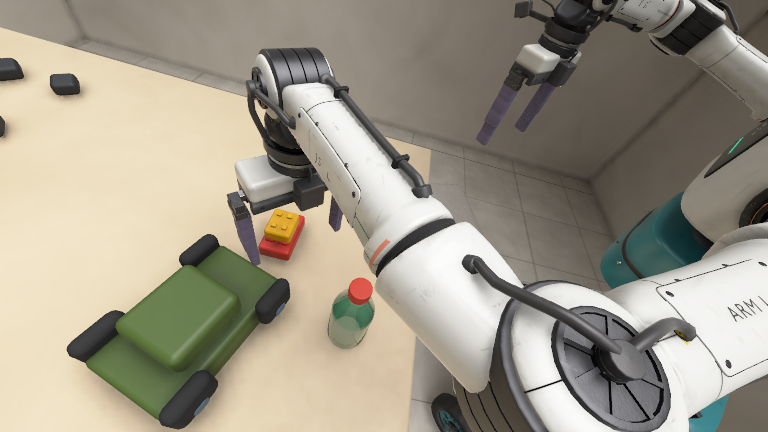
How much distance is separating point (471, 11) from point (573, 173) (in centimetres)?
143.9

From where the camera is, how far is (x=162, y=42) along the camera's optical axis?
6.628 ft

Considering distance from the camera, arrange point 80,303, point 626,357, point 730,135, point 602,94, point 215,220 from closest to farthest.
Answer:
1. point 626,357
2. point 80,303
3. point 215,220
4. point 730,135
5. point 602,94

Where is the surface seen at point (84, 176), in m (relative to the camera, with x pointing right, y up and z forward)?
(-0.608, 0.080, 0.597)

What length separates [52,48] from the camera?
2.710 ft

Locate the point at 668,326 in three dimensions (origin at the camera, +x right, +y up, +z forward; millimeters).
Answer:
(132, -51, 137)

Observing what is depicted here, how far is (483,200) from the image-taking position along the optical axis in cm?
192.9

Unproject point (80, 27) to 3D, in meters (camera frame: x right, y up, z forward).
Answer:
(-2.096, 1.302, 2.031)

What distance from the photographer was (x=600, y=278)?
5.641 ft

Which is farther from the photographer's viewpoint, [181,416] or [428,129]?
[428,129]

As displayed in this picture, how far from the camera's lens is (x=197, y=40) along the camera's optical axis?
1.973m

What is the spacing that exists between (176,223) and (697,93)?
2.539 meters

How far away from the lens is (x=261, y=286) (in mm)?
475

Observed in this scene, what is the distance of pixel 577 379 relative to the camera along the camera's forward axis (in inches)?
4.65

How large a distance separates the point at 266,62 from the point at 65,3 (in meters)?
2.884

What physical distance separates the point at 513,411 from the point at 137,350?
47.1 centimetres

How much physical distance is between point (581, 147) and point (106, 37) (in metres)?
3.447

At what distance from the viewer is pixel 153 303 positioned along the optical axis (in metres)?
0.380

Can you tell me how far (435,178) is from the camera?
6.441 feet

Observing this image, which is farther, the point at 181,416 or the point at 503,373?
the point at 181,416

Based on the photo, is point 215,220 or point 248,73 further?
point 248,73

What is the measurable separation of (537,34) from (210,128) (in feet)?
5.822

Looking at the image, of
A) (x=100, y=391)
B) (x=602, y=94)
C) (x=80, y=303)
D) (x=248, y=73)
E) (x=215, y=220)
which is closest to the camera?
(x=100, y=391)
